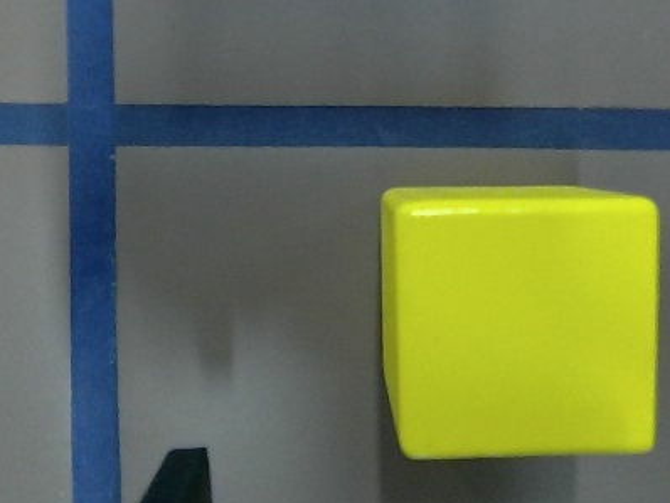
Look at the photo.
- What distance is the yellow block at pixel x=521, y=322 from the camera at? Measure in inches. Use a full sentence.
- The estimated depth of the yellow block at pixel x=521, y=322 from the camera is 6 inches.
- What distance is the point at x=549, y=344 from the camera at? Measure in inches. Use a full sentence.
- The estimated depth of the point at x=549, y=344 from the camera is 6 inches.
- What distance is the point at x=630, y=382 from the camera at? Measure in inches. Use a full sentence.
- The estimated depth of the point at x=630, y=382 from the camera is 6 inches.
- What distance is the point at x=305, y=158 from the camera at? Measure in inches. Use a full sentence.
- The estimated depth of the point at x=305, y=158 from the camera is 8 inches.
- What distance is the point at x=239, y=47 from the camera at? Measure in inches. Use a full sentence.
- The estimated depth of the point at x=239, y=47 from the camera is 8 inches.
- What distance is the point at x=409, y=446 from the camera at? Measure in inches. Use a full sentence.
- The estimated depth of the point at x=409, y=446 from the camera is 6 inches.
